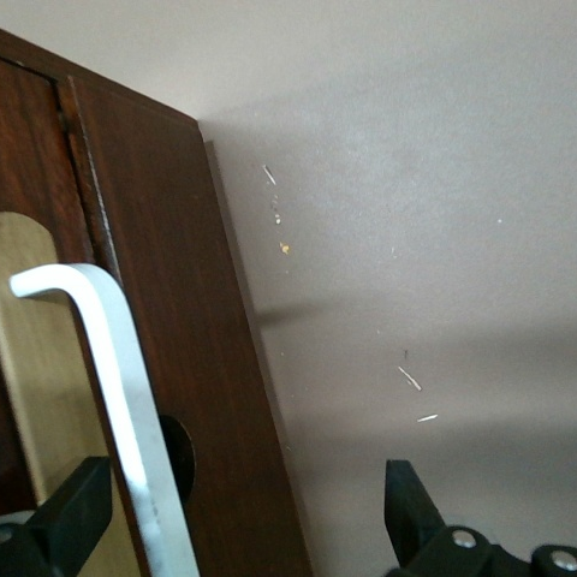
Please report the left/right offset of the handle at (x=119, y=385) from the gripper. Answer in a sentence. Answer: The lateral offset of the handle at (x=119, y=385) from the gripper fingertips is 34mm to the left.
